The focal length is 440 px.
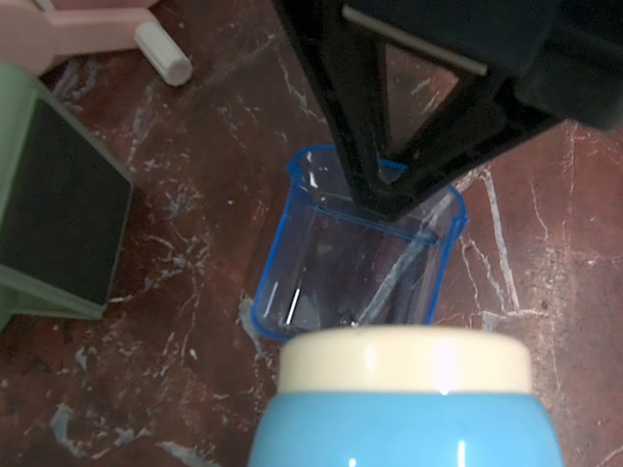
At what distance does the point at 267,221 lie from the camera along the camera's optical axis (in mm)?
169

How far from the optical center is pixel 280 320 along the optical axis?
0.155 meters

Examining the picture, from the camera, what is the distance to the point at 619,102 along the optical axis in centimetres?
6.1

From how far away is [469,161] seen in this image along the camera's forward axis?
0.360 ft

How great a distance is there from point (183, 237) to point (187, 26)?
0.084 meters

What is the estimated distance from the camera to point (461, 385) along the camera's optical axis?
0.061m

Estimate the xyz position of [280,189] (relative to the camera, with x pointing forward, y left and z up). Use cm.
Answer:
(17.2, 1.0, 1.4)

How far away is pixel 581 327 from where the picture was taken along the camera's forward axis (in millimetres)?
142

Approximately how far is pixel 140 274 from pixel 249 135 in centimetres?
6.1

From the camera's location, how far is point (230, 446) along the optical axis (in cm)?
14.3

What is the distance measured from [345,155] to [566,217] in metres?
0.093

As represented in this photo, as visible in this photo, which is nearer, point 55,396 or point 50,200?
point 50,200

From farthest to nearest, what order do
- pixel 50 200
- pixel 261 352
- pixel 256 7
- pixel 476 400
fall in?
pixel 256 7 > pixel 261 352 > pixel 50 200 > pixel 476 400

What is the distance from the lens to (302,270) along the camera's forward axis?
0.528 ft

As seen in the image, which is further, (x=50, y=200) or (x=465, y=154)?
(x=50, y=200)

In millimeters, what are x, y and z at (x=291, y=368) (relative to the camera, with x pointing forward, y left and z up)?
(73, 3, -21)
